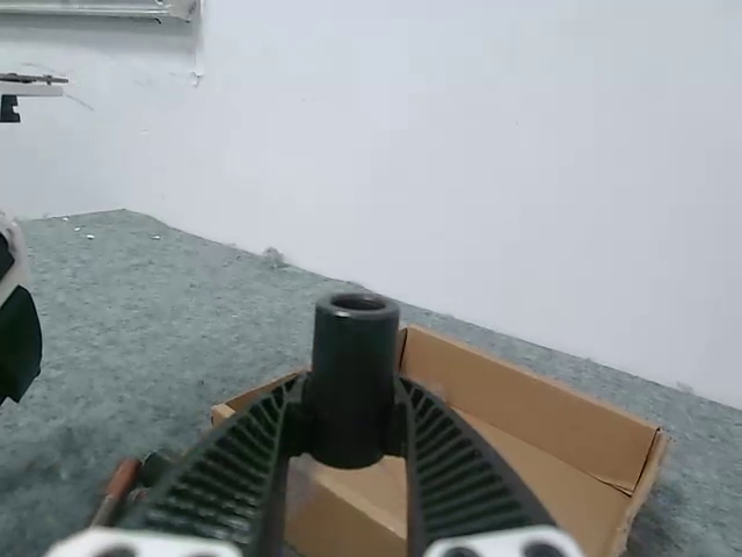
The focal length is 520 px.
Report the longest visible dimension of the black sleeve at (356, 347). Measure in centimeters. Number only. 3.7
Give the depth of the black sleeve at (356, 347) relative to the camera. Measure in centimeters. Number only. 10.4
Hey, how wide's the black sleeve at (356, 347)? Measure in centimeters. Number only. 1.8
